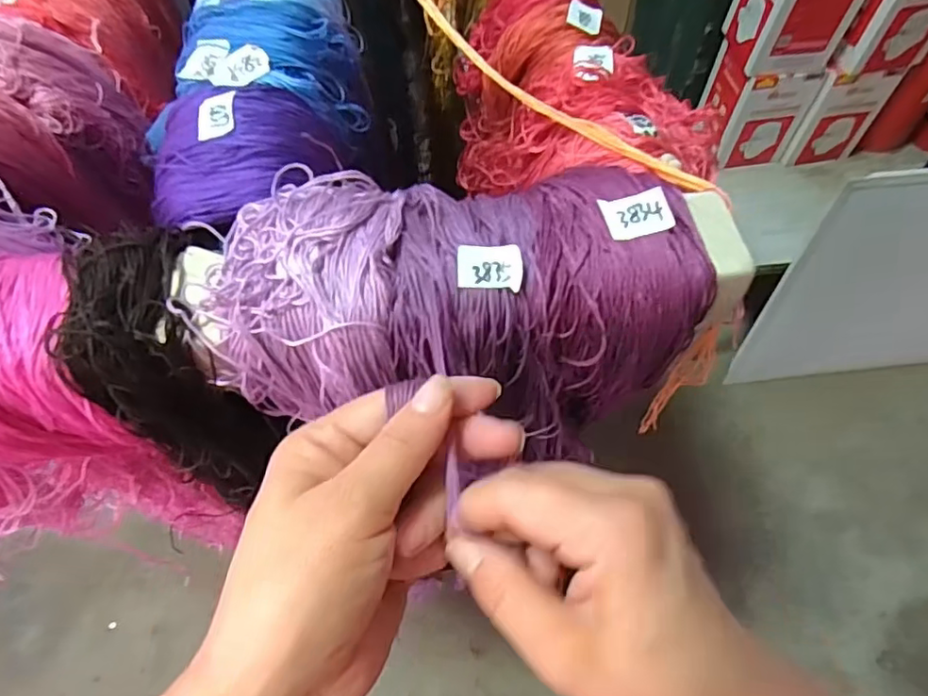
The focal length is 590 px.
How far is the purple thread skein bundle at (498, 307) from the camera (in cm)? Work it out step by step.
Opposite edges: (211, 307), (712, 304)
Real span ~ 24.0 cm
Apparent span = sqrt((712 - 211)**2 + (307 - 304)**2) = 501 px
Depth = focal length * real span / apparent span = 590 * 24.0 / 501 = 28.3 cm
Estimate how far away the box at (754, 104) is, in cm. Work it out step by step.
Opposite edges: (699, 100), (813, 100)
Real span ~ 20.9 cm
Apparent span = 813 - 699 = 114 px
Depth = focal length * real span / apparent span = 590 * 20.9 / 114 = 108.2 cm
